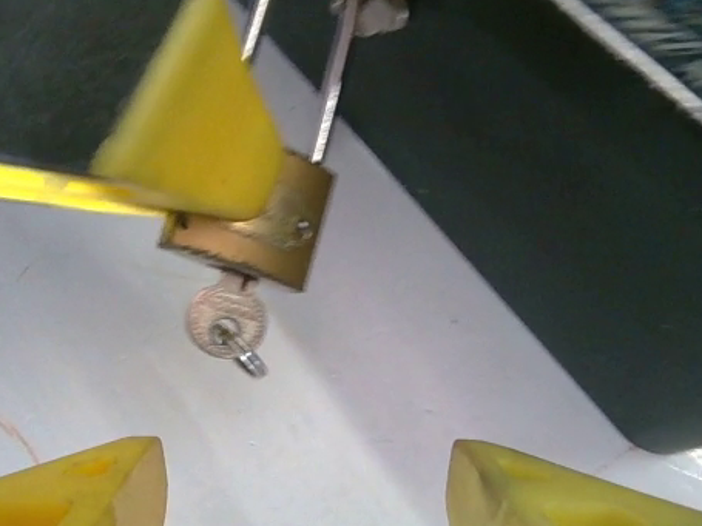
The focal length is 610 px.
Please determine whether the spot at column 360, row 502 is closer to the camera than the padlock located at column 266, row 246.
No.
What depth does the camera see the spot at column 401, row 421 at in inches?
6.0 in.
Say the depth of the spot at column 97, row 107. Give it in inches.
3.0 in.
